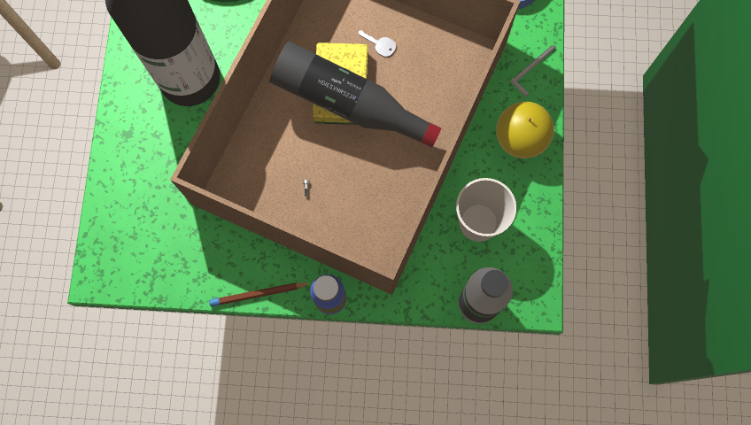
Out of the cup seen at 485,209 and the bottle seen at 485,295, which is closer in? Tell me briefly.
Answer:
Looks like the bottle.
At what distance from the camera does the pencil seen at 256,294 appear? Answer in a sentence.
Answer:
The pencil seen at 256,294 sits about 42.8 in away.
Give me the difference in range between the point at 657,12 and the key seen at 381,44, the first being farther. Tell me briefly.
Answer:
by 35.1 in
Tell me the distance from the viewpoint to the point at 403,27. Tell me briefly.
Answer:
Maybe 46.7 in.
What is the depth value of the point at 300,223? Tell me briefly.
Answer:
44.0 in or so.
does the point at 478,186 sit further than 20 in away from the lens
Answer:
Yes.
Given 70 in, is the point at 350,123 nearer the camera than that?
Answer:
Yes.
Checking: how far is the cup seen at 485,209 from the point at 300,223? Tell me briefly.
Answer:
Looks like 9.9 in.
